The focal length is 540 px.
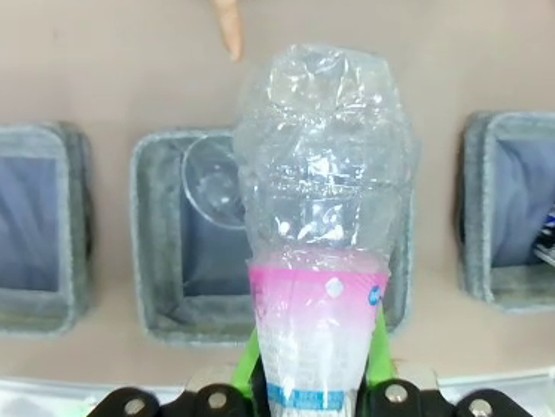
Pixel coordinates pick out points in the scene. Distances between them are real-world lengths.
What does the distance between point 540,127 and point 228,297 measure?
412mm

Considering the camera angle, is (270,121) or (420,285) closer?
(270,121)

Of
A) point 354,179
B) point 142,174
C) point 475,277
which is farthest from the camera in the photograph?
point 475,277

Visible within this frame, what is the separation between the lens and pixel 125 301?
62.4 cm

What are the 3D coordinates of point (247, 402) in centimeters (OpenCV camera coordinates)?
(-0.7, 4.3, 11.6)

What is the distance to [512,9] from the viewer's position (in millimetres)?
595

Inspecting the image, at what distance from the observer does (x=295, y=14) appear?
58.7 cm

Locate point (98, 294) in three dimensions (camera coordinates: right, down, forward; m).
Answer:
(-0.214, 0.103, 0.621)

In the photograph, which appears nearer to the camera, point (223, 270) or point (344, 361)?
point (344, 361)

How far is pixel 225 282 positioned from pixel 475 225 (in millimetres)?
291

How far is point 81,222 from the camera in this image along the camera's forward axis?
1.852ft

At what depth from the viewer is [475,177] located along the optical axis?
0.574 m

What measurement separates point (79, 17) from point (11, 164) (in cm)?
19.2

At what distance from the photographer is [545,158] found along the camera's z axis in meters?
0.613

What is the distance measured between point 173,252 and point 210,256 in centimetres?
4.3

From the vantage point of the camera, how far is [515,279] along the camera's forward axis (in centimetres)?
62.4

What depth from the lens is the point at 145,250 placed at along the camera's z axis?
21.98 inches
